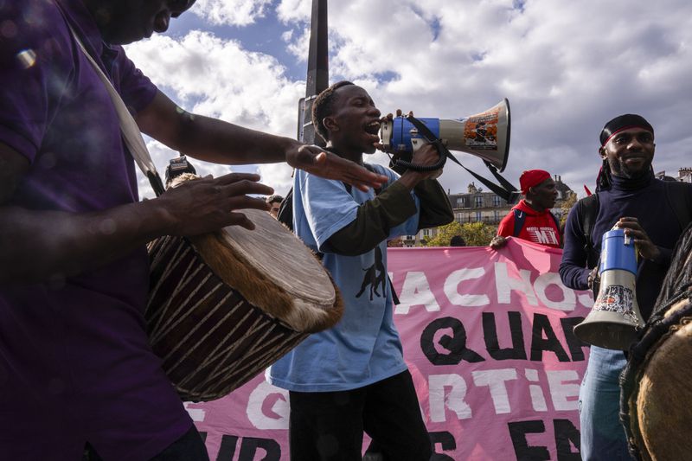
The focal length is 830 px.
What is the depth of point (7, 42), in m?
1.299
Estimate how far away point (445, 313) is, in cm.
367.9
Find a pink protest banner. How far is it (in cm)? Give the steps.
Position in the image: (456, 360)
Opposite edges: (203, 432), (587, 311)
Size in pixels = √((587 - 203)² + (432 - 311)²) = 403 px
Real size ≈ 167.7 cm
Depth = focal length × real size / size in pixels = 830 × 167.7 / 403 = 345.4 cm
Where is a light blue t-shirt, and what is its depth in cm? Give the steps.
Position in the image: (360, 293)
Opposite edges: (341, 182), (344, 388)
Size in pixels = √((344 - 341)² + (388 - 182)²) = 206 px
Real size ≈ 55.7 cm
Depth = focal length × real size / size in pixels = 830 × 55.7 / 206 = 224.4 cm
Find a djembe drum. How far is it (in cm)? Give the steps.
Position in the image: (233, 303)
Opposite edges: (152, 348), (315, 258)
Size in pixels = √((315 - 152)² + (348 - 258)²) = 186 px
Real size ≈ 34.6 cm
Depth = focal length × real size / size in pixels = 830 × 34.6 / 186 = 154.4 cm
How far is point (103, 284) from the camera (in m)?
1.441
